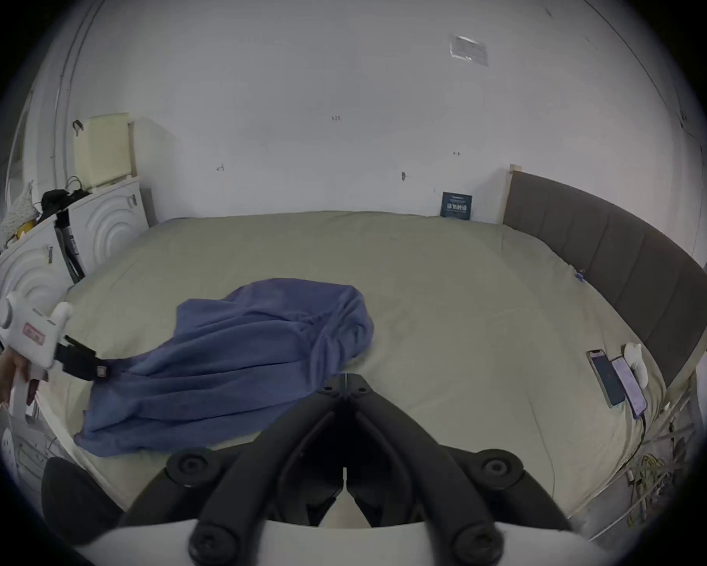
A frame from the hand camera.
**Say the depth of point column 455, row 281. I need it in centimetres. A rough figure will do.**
That's 48cm.

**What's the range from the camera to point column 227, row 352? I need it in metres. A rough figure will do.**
It's about 0.28m away.

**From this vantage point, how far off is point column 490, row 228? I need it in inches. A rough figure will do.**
34in from the camera.

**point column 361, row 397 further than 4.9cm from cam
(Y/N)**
Y

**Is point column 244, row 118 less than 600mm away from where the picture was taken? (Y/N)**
N

